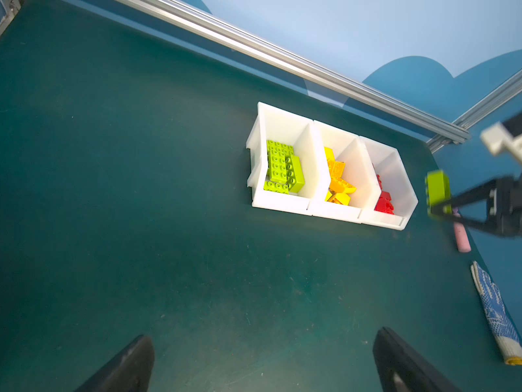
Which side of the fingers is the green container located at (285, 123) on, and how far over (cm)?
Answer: right by 5.5 centimetres
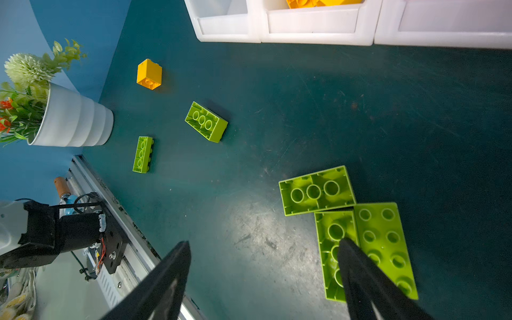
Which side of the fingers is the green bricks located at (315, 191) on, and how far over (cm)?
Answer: right by 5.8 centimetres
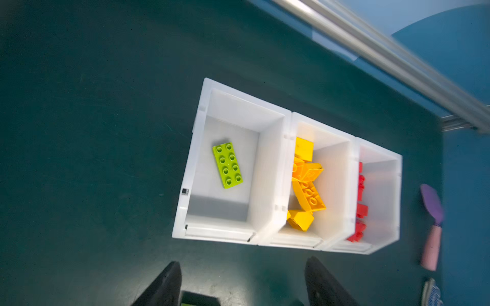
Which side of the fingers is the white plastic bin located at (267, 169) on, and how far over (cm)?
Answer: right by 4.0 centimetres
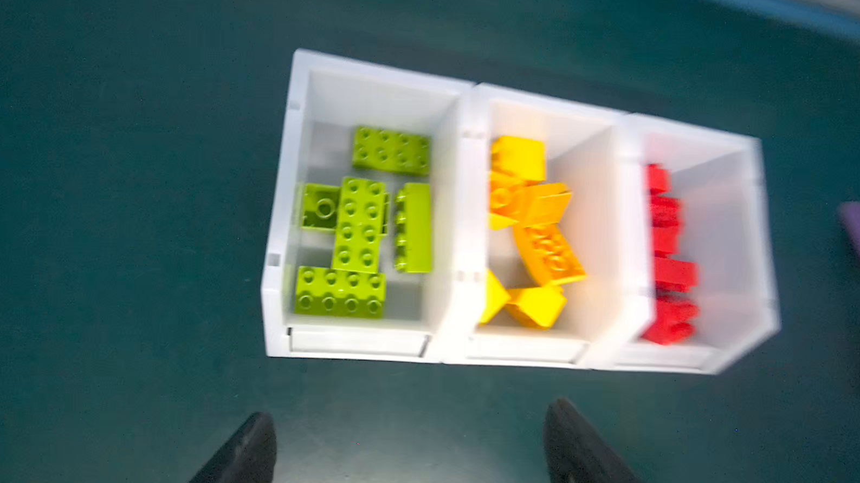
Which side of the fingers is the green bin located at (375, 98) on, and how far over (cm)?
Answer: left by 1.7 centimetres
